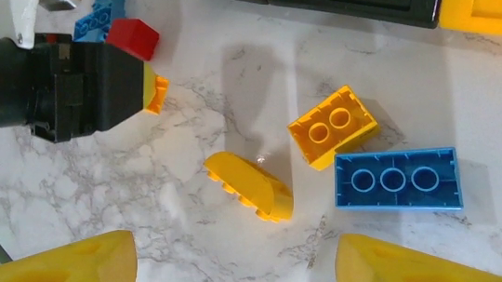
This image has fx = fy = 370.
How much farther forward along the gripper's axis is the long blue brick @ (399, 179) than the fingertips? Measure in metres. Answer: Close to 0.098 metres.
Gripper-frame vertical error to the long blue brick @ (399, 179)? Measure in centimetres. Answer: The up/down move of the end effector in its own frame that lines it up with the long blue brick @ (399, 179) is 4.7 centimetres down.
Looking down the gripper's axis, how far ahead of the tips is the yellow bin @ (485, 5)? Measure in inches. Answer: The yellow bin @ (485, 5) is 4.9 inches ahead.
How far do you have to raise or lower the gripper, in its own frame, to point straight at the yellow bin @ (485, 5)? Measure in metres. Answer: The gripper's vertical error to the yellow bin @ (485, 5), expressed in its own frame, is 0.043 metres up.
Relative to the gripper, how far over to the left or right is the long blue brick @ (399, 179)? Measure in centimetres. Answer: My estimate is 9.0 centimetres right.
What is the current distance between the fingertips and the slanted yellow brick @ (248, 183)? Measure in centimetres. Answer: The fingertips are 14.2 centimetres from the slanted yellow brick @ (248, 183).
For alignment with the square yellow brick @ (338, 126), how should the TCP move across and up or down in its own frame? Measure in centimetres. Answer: Aligning the claw with the square yellow brick @ (338, 126) in the gripper's own frame takes 6.3 centimetres right and 3.3 centimetres down.
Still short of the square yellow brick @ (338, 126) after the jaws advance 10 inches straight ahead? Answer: no
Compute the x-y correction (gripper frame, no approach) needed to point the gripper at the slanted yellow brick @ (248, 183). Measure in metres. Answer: Aligning the claw with the slanted yellow brick @ (248, 183) in the tool frame takes 0.007 metres right and 0.069 metres down.
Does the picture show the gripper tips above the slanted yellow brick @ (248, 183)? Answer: No.
